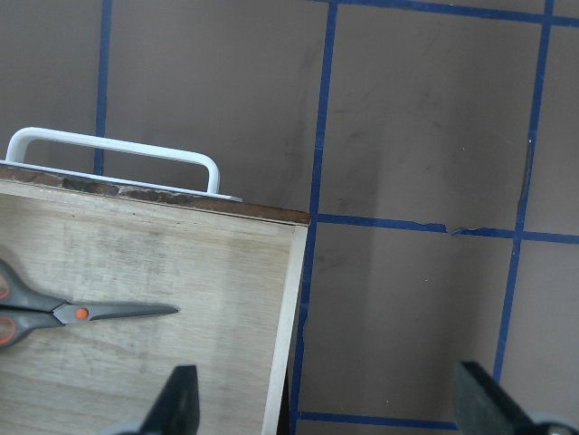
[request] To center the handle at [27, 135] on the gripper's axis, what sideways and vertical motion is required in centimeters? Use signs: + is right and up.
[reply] -21.9, +10.7
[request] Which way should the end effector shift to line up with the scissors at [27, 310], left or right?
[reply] left
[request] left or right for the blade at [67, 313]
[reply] left
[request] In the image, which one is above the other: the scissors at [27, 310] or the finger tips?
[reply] the scissors at [27, 310]
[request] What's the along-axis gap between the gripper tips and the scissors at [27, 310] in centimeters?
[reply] 17.8
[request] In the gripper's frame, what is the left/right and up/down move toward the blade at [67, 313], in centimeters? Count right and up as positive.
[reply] -19.6, -3.6
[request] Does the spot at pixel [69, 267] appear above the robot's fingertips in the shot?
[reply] yes
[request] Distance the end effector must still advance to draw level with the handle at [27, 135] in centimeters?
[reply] 17.8
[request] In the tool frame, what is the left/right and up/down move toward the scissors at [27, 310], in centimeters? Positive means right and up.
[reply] -22.7, -3.3
